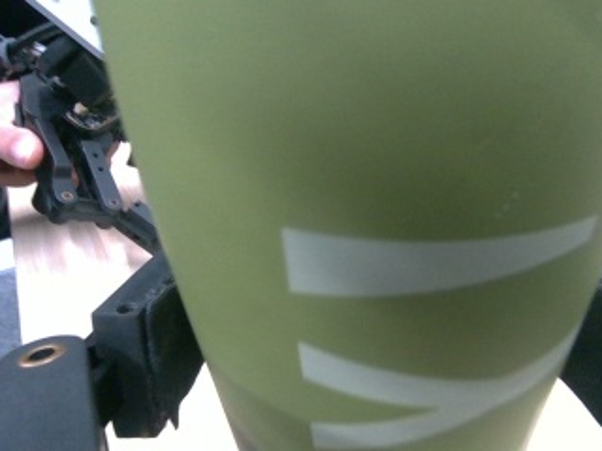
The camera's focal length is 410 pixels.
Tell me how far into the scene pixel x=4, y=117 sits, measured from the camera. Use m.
approximately 0.235 m
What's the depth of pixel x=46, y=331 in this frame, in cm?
approximately 21.6 cm
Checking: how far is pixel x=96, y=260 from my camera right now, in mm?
approximately 263 mm
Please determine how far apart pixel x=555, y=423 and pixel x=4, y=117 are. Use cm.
approximately 30.4 cm
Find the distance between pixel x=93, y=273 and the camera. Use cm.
approximately 25.3 cm
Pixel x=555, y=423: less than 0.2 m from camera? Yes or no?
yes
